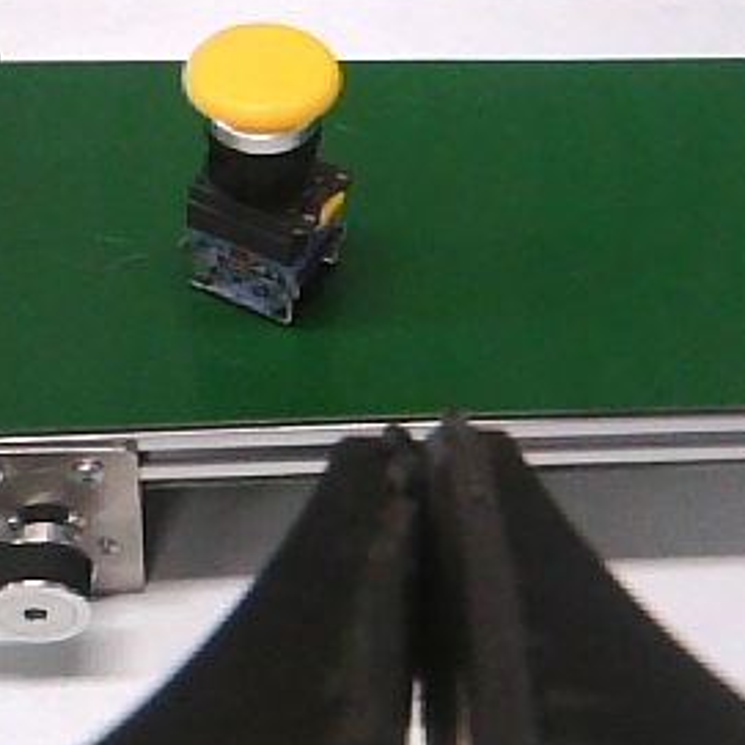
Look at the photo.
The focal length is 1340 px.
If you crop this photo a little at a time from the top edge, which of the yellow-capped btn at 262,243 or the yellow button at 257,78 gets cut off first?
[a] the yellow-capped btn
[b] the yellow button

[b] the yellow button

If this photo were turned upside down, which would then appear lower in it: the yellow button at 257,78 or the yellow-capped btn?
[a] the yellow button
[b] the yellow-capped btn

[a] the yellow button

